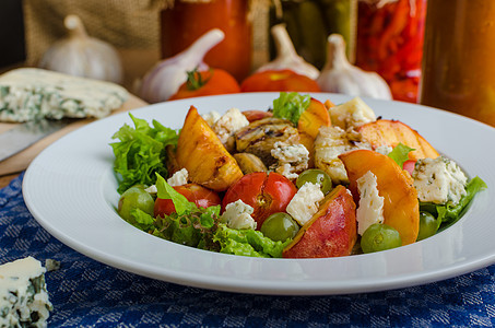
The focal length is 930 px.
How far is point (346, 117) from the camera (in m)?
0.579
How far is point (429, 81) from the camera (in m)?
0.712
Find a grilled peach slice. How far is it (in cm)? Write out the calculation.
Location: (387, 189)
Edges: (356, 150), (419, 230)
Size in the image = √((419 - 356)² + (230 - 150)²) = 102 px
True size ≈ 5.4 cm
Distance from the camera = focal length · true size / size in the image = 930 · 5.4 / 102 = 49.2 cm
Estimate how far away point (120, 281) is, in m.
0.479
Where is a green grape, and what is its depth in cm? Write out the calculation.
Location: (379, 238)
Edges: (361, 241), (399, 235)
Size in the image = √((399 - 361)² + (241 - 235)²) = 38 px
True size ≈ 2.0 cm
Distance from the camera = focal length · true size / size in the image = 930 · 2.0 / 38 = 48.9 cm
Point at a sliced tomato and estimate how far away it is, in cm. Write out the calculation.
Location: (261, 194)
Edges: (224, 196), (296, 191)
Size in the image = √((296 - 224)² + (196 - 191)²) = 72 px
True size ≈ 4.0 cm
Distance from the camera = focal length · true size / size in the image = 930 · 4.0 / 72 = 51.7 cm
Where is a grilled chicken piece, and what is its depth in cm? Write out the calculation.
Location: (266, 138)
Edges: (236, 145), (296, 129)
Size in the image = √((296 - 236)² + (145 - 129)²) = 62 px
True size ≈ 3.8 cm
Distance from the camera = focal length · true size / size in the image = 930 · 3.8 / 62 = 57.0 cm
